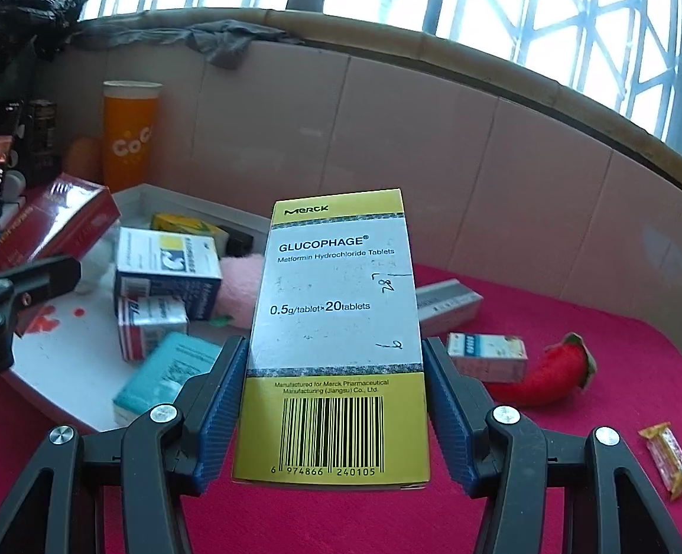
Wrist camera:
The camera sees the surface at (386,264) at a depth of 126 mm.
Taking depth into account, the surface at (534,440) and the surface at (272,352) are 79 mm apart.
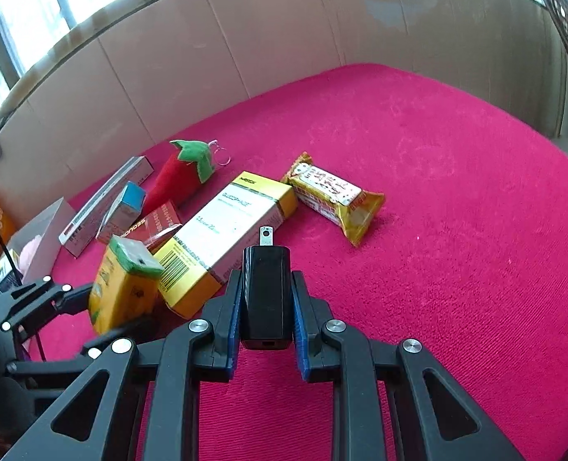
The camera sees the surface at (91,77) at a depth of 283 mm.
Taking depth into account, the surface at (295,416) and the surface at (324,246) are 103 mm apart.
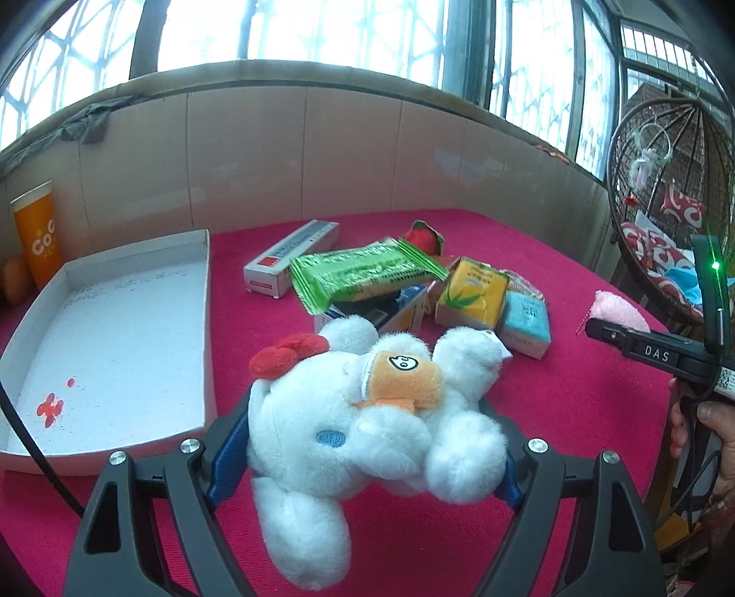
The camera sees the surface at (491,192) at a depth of 696 mm.
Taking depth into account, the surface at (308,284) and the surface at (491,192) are 743 mm apart.
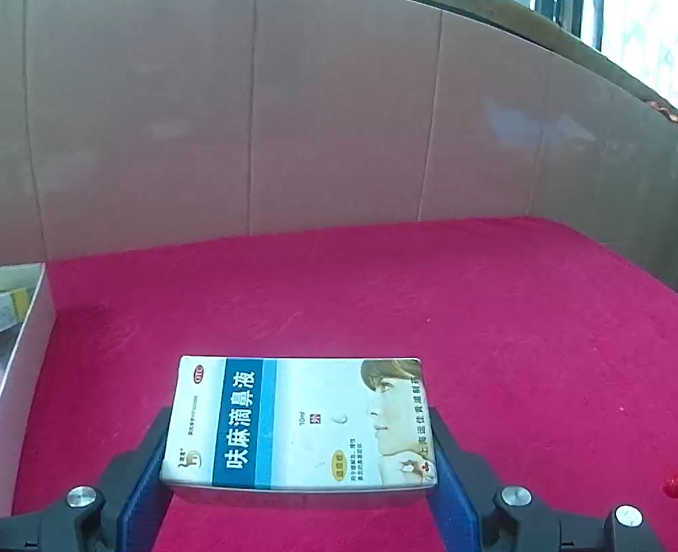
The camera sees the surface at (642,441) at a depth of 195 mm.
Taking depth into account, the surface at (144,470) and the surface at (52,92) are 320 mm apart.
